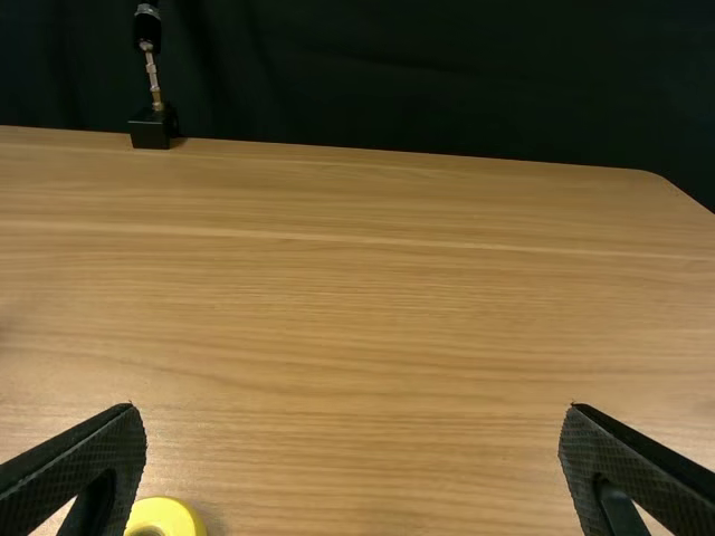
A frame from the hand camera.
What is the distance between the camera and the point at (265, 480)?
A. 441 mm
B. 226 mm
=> B. 226 mm
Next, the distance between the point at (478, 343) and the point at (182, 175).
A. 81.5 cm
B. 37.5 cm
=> B. 37.5 cm
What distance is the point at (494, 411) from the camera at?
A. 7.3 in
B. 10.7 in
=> B. 10.7 in
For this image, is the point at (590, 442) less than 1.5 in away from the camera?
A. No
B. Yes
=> A. No
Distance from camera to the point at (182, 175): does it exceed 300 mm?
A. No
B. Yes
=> B. Yes
